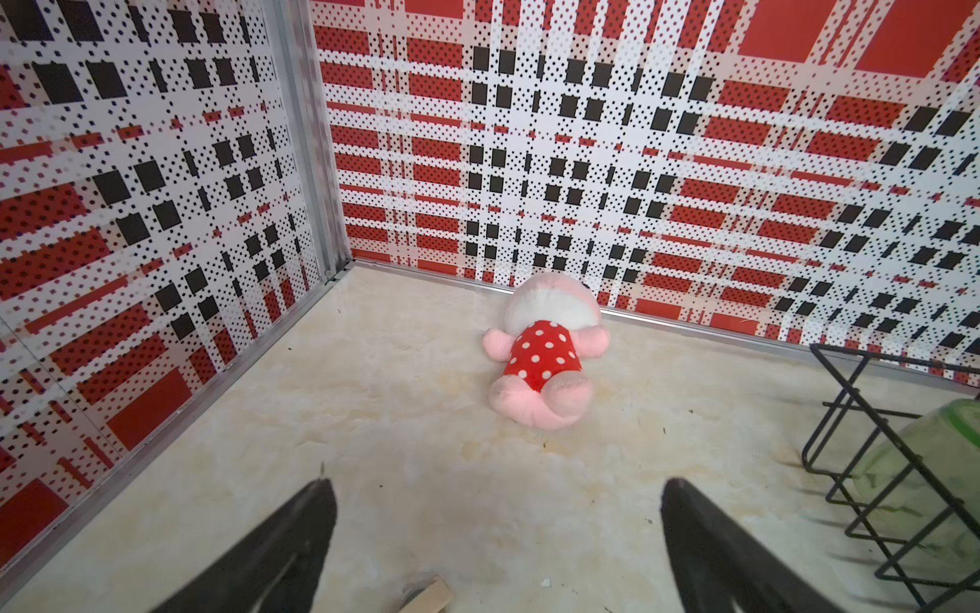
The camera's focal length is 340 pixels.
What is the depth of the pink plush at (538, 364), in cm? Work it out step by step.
True size ≈ 15.9 cm
Edges: (520, 423), (566, 276)
Apparent size = √((566 - 520)² + (423 - 276)²) = 154 px
Depth = focal length · true size / apparent size = 340 · 15.9 / 154 = 35.1 cm
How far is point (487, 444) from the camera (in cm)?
32.1
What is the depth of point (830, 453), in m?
0.352
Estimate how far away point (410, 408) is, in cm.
34.4
